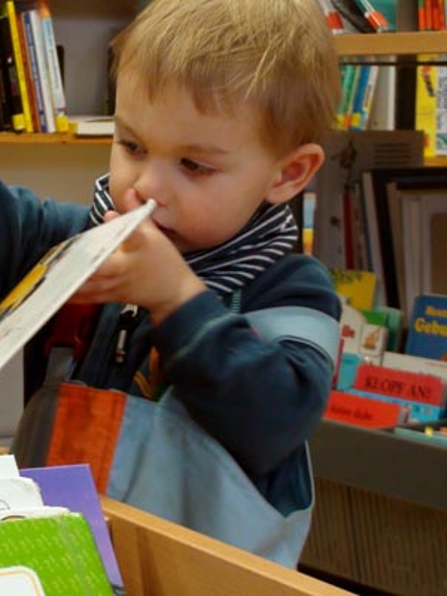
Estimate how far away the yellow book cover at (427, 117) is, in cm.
410.5
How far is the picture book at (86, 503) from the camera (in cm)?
75.7
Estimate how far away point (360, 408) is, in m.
2.225
